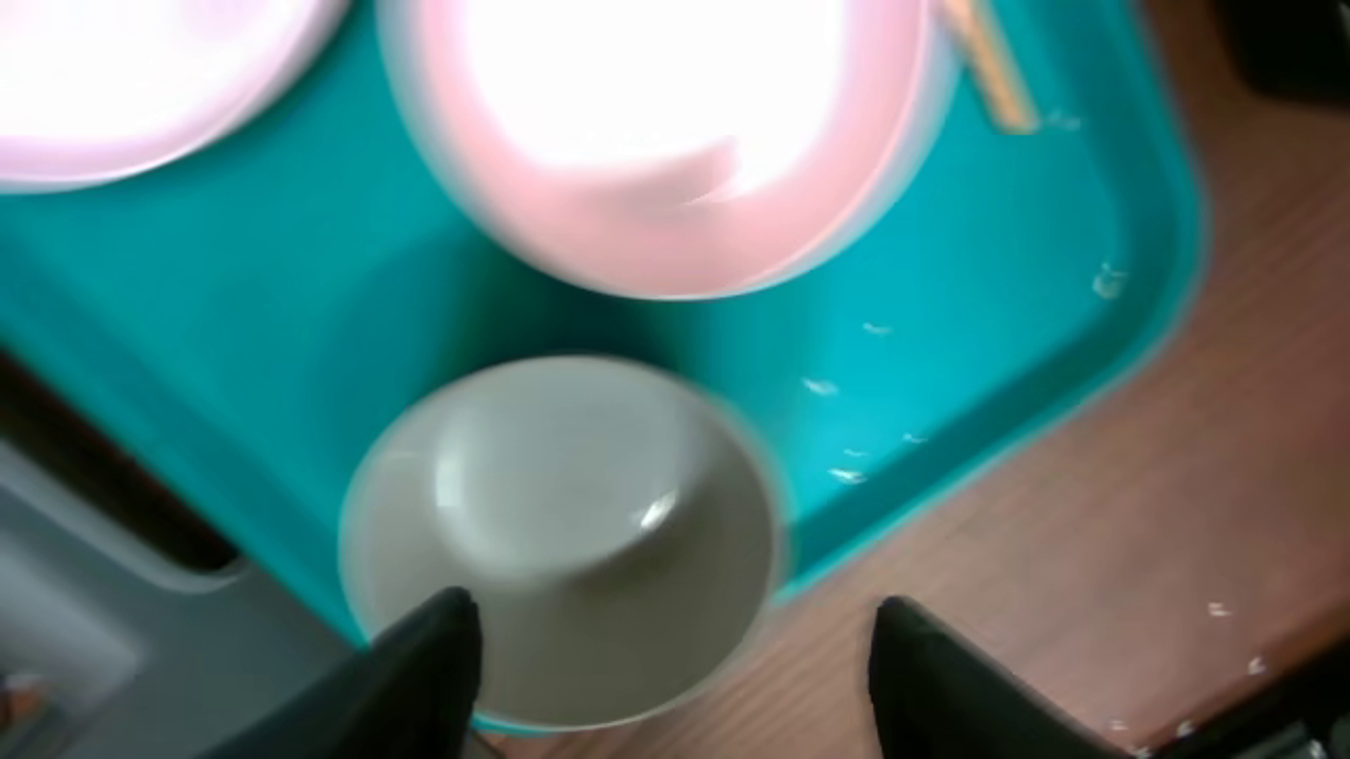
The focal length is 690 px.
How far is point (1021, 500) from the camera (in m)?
0.26
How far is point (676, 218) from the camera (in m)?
0.19
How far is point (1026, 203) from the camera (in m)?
0.22
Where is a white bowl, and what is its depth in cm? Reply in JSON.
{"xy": [560, 536], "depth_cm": 23.8}
